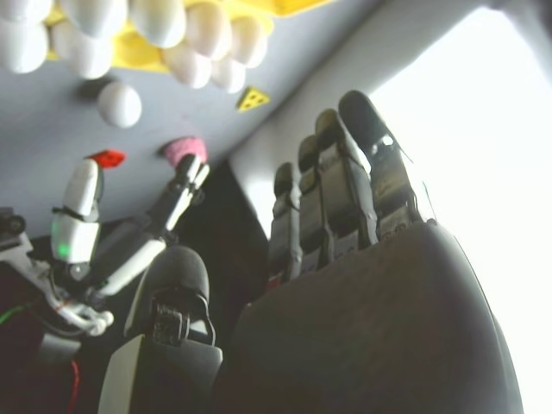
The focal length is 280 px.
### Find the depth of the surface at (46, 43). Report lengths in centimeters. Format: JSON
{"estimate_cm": 18.0}

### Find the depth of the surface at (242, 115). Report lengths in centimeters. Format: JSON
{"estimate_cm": 47.8}

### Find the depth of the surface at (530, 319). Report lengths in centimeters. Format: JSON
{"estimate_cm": 36.3}

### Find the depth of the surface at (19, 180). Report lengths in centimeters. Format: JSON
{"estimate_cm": 37.7}

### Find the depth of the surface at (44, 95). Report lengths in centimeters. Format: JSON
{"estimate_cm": 26.8}

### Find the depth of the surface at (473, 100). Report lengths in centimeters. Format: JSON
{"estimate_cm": 31.3}

